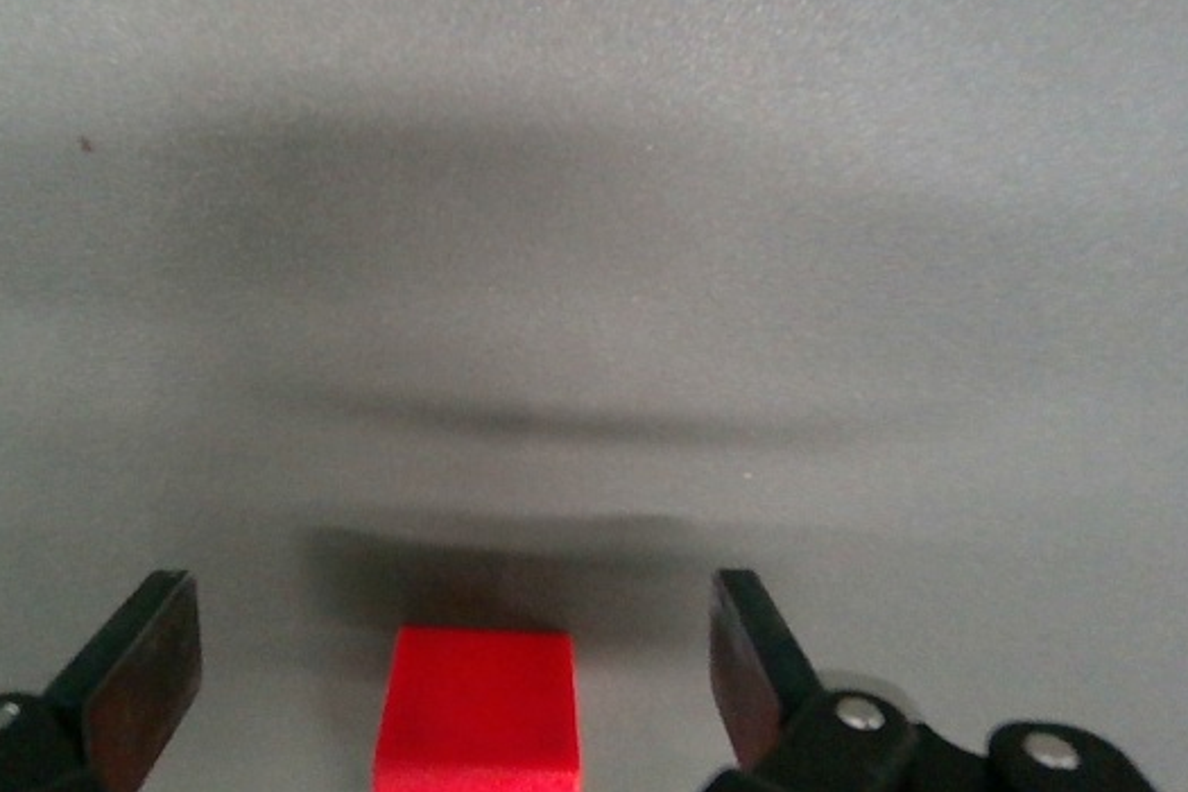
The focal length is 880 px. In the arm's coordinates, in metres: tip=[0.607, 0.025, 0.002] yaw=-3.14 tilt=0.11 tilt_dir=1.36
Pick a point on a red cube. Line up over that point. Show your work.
Red cube: pixel (476, 754)
Spot straight below the gripper: (441, 581)
Error right in the image ~ 0.008 m
Error up in the image ~ -0.012 m
Image right, in the arm's axes = (cos(yaw), sin(yaw)) = (cos(-3.14), sin(-3.14)) = (-1.000, -0.002)
Image up, in the arm's axes = (-sin(yaw), cos(yaw)) = (0.002, -1.000)
Move = error right * image right + error up * image up = 0.008 * (-1.000, -0.002) + (-0.012) * (0.002, -1.000) = (-0.008, 0.012) m
New position = tip + move = (0.607, 0.025) + (-0.008, 0.012) = (0.599, 0.037) m
Length of the move = sqrt((-0.008)**2 + 0.012**2) = 0.014 m
Lined up to begin with (within 0.02 m)? 0.014 < 0.02, so yes
